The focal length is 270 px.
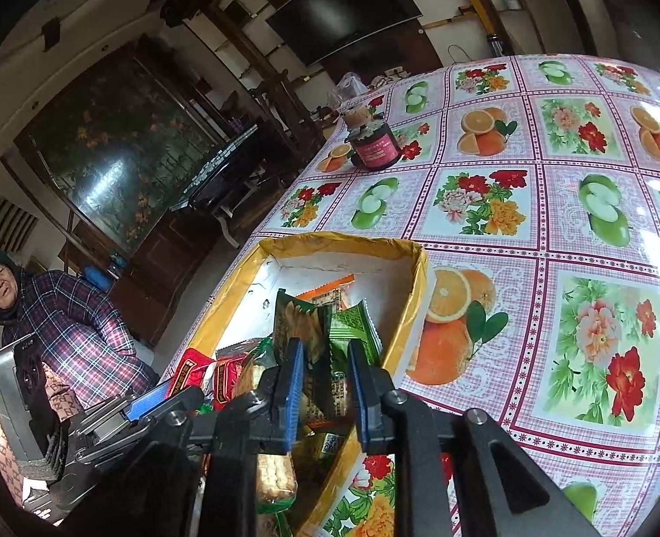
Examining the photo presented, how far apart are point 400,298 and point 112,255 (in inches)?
116.37

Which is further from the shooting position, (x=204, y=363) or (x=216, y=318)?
(x=216, y=318)

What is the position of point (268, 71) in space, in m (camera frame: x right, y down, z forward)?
(-0.627, -2.055, 2.169)

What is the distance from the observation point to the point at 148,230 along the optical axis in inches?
90.54

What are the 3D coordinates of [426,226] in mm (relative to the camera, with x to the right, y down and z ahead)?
(86, -38, 226)

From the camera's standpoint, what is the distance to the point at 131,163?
2.125 m

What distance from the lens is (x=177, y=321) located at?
7.245ft

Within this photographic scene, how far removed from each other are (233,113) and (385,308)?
3492 millimetres

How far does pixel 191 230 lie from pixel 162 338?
1.182 metres

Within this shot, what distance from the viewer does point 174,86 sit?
7.467ft

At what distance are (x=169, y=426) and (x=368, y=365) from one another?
0.075m

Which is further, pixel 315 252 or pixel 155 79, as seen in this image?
pixel 155 79

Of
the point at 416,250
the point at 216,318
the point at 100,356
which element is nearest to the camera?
the point at 416,250

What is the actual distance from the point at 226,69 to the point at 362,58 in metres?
1.602

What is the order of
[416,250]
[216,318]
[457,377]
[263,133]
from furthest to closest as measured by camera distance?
[263,133], [216,318], [416,250], [457,377]

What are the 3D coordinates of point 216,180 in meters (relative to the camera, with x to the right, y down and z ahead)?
(-0.686, -0.541, 1.451)

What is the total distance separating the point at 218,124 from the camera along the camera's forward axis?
2774 millimetres

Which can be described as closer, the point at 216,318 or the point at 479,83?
the point at 216,318

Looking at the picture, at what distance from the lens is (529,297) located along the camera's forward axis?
0.135 metres

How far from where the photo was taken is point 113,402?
0.141 meters

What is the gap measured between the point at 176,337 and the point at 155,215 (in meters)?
1.324

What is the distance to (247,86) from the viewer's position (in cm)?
236.7

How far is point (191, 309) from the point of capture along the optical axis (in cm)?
216.2
